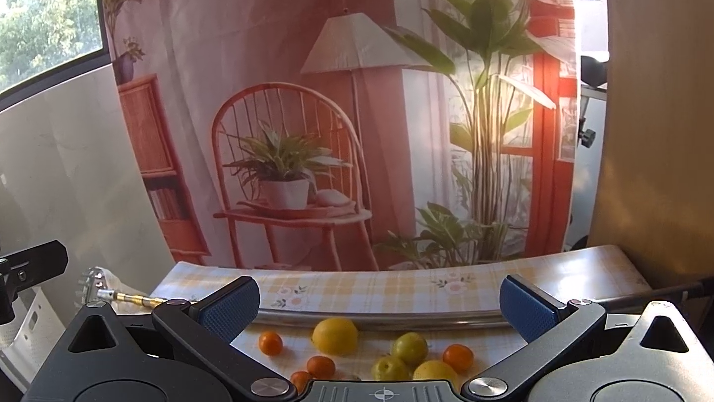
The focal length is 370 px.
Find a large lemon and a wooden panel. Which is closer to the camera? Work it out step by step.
Large lemon: pixel (334, 335), depth ≈ 47.1 cm
Wooden panel: pixel (680, 68), depth ≈ 41.9 cm
Compare the depths: 41.9 < 47.1
Answer: wooden panel
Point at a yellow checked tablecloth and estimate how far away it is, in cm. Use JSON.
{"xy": [376, 286], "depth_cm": 62.8}
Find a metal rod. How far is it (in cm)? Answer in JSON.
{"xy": [386, 319], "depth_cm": 51.1}
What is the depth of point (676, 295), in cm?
42.9
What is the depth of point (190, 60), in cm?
81.9
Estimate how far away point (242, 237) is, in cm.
104.7
